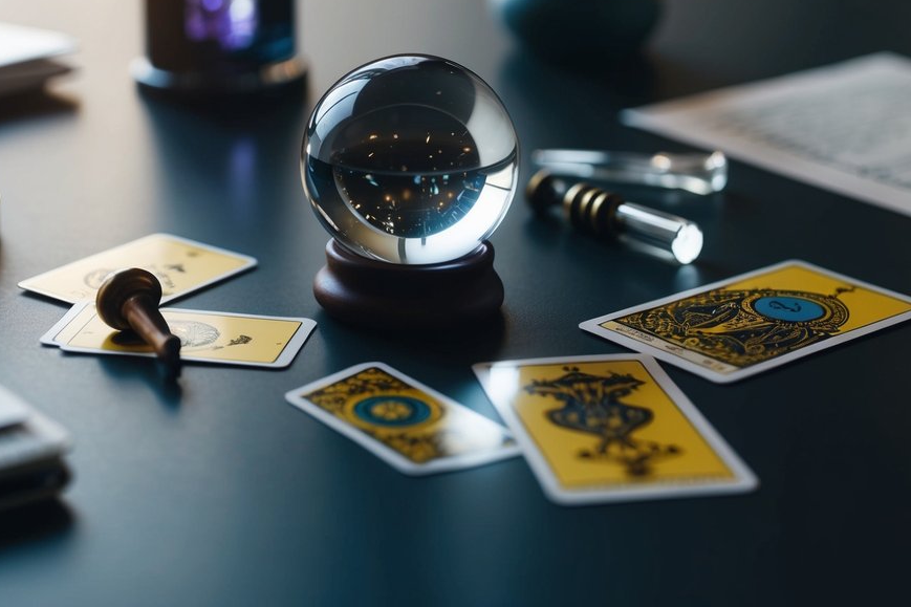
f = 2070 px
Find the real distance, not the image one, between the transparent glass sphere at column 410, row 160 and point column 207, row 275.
approx 109 mm
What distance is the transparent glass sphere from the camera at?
Estimated at 762 mm.
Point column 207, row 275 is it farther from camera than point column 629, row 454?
yes
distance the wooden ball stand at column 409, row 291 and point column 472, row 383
It comes to 52 mm.
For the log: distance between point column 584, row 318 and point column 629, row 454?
I'd say 111 mm.
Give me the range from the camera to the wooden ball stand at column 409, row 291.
Maybe 773 mm.
